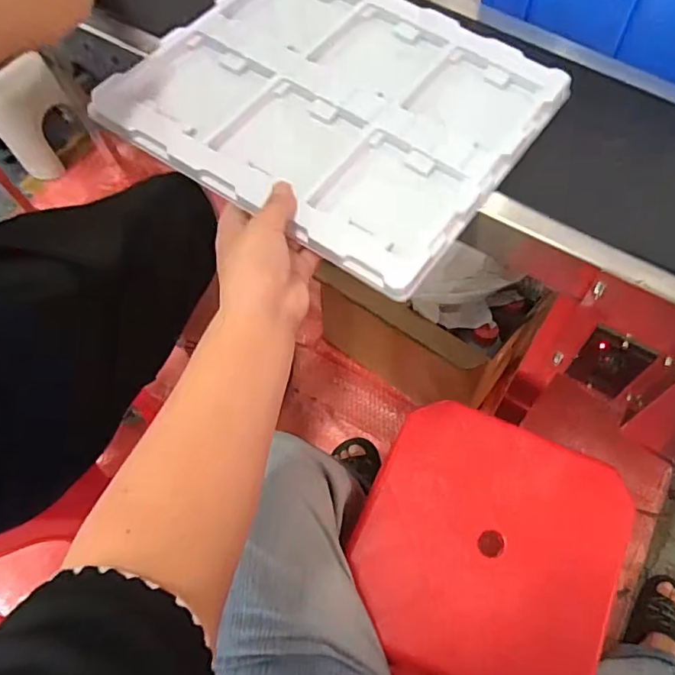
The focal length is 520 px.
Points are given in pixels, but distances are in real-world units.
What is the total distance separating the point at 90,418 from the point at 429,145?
0.48 metres

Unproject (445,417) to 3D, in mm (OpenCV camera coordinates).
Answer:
(137, 101, 625)

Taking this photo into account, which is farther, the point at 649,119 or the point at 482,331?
the point at 482,331

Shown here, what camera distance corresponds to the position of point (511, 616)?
0.51 metres

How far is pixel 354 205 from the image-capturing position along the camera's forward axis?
1.414 ft

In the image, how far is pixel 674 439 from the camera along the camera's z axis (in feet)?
3.28

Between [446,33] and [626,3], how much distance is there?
0.26 m

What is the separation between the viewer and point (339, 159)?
452 millimetres

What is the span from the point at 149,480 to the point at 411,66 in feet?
1.36

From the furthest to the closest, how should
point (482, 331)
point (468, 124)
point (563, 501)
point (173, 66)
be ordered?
1. point (482, 331)
2. point (563, 501)
3. point (173, 66)
4. point (468, 124)

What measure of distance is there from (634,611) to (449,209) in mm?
935

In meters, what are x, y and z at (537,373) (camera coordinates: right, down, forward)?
(0.228, 0.041, 0.557)

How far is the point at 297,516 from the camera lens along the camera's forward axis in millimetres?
495

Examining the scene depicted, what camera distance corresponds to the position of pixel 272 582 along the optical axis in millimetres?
447

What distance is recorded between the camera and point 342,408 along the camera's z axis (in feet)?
3.76

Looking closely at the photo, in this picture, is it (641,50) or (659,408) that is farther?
(659,408)

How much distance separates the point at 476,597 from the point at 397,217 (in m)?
0.41

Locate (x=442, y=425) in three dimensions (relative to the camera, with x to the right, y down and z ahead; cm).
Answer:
(13.2, 11.0, 61.9)

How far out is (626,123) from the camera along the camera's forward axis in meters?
0.53

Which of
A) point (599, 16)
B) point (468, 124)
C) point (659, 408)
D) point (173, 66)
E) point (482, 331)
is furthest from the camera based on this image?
point (659, 408)

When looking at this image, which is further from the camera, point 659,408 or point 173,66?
point 659,408

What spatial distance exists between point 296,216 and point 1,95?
1.28m

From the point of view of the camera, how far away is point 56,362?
612mm
